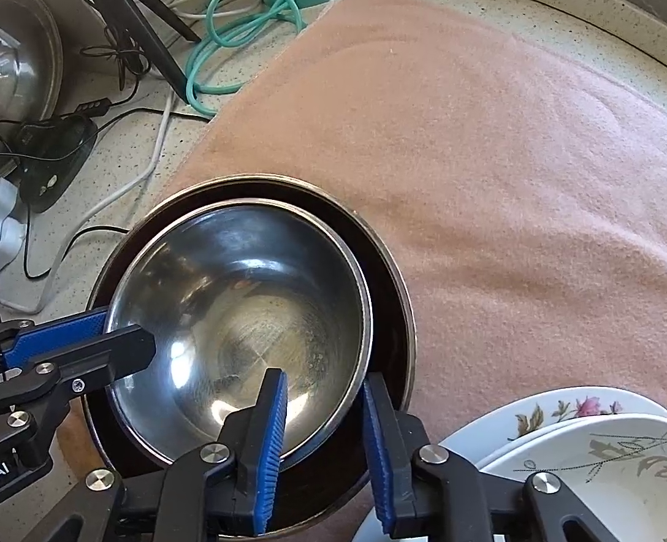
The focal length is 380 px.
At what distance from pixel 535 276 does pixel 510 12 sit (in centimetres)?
30.6

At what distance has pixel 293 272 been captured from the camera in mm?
152

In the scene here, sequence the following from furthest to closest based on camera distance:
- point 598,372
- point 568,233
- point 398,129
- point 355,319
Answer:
1. point 398,129
2. point 568,233
3. point 598,372
4. point 355,319

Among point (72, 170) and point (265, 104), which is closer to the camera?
point (265, 104)

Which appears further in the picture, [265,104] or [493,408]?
[265,104]

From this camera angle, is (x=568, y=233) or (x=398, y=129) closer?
(x=568, y=233)

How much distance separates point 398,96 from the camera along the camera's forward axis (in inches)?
9.10

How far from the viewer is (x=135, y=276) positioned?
147mm

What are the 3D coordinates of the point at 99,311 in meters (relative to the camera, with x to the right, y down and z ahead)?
(-0.101, 0.017, 0.141)

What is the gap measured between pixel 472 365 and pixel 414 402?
0.110ft

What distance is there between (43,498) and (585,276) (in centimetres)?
43.9

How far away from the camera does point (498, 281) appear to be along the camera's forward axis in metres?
0.18

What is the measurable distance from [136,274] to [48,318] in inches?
9.08

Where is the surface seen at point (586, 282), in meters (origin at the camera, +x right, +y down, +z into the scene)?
(0.134, 0.004, 0.168)

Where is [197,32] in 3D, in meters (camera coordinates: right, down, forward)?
(-0.158, -0.286, 0.365)

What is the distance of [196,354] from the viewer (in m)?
0.16

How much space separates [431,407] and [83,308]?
28.3 centimetres

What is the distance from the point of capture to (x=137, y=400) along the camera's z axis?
13.3 centimetres

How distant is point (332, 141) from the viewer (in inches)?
9.02

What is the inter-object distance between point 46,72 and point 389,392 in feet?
1.87

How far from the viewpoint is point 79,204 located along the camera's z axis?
0.32m

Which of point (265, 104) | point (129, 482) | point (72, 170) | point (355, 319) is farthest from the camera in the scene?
point (72, 170)

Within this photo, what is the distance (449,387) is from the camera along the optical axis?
0.17 metres
